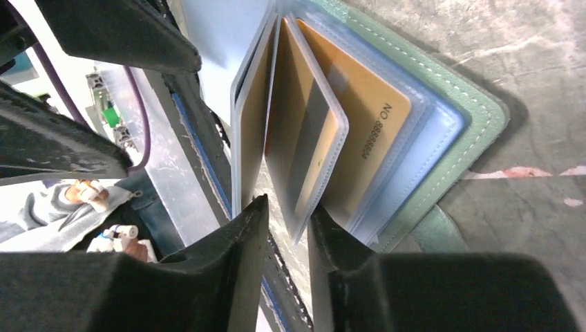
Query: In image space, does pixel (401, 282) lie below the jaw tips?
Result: yes
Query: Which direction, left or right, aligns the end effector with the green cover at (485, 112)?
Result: right
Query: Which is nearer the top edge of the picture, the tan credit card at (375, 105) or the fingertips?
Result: the tan credit card at (375, 105)
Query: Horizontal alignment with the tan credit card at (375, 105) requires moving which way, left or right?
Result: right
